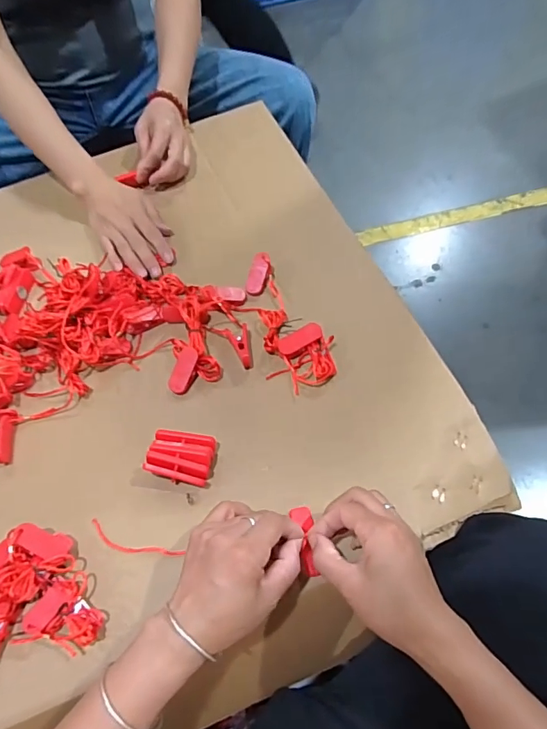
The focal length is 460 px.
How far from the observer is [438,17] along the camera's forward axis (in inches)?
62.74

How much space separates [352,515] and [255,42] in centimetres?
122.5

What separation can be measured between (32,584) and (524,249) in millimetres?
1161

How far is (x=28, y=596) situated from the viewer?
1.162 ft

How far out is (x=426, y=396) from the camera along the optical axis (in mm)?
474

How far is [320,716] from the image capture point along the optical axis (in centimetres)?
35.1

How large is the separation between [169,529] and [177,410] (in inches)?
4.86

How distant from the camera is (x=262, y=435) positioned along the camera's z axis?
45.0 centimetres

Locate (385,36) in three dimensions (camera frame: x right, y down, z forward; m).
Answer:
(0.338, -0.983, 1.565)

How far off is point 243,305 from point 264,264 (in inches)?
2.05

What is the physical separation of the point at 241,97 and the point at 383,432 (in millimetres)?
600

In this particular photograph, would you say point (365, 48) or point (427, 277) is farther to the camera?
point (365, 48)

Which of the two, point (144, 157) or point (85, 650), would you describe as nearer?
point (85, 650)

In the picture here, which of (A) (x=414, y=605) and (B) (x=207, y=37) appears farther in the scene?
(B) (x=207, y=37)

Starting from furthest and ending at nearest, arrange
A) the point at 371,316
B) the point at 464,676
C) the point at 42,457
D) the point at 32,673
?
the point at 371,316 > the point at 42,457 > the point at 32,673 > the point at 464,676

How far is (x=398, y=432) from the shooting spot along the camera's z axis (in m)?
0.453

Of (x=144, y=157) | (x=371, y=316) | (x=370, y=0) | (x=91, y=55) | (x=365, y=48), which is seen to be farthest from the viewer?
(x=370, y=0)

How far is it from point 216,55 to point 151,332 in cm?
52.0

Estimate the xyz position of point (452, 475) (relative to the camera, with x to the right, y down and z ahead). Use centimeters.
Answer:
(17.0, 10.9, 43.0)

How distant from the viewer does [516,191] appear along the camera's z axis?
1.234 m

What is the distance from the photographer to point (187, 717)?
1.250 feet

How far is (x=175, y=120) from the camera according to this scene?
64.6 centimetres

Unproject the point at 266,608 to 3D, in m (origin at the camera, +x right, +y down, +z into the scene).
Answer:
(-0.005, 0.176, 0.307)
